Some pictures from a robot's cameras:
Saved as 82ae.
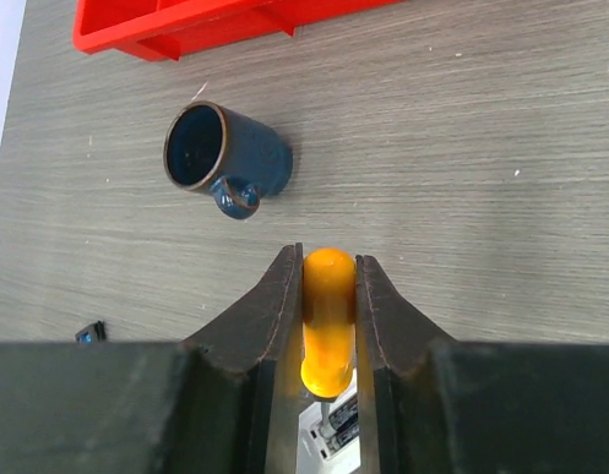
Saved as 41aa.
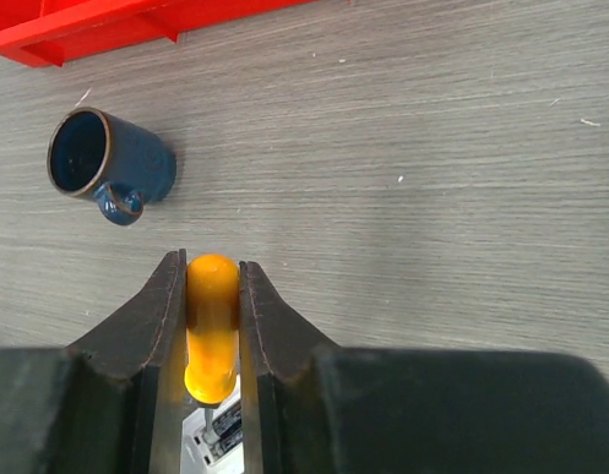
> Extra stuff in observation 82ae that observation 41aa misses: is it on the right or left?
left
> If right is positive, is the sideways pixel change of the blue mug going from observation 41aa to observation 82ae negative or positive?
positive
